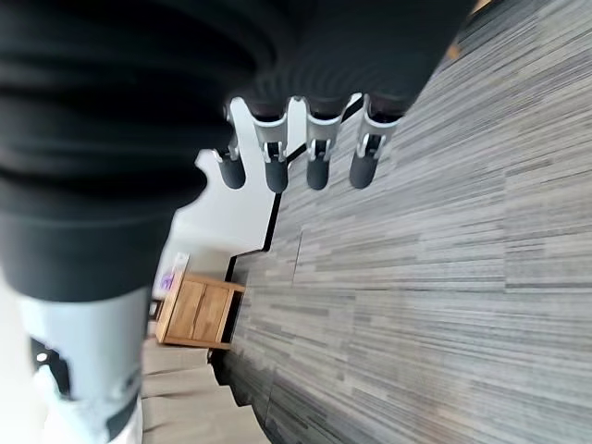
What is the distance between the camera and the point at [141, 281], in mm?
Estimated at 86 mm.
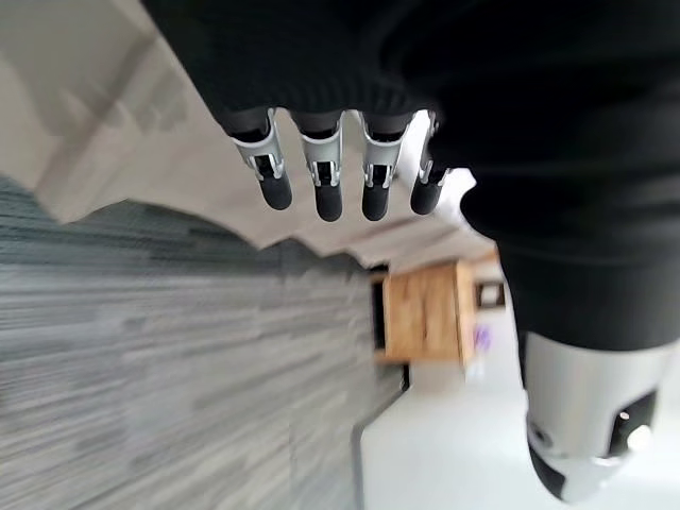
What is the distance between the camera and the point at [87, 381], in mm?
Estimated at 548 mm.
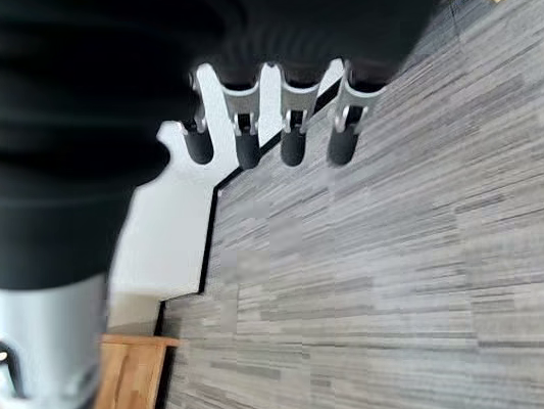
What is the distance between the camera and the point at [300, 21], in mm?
Estimated at 68 mm.
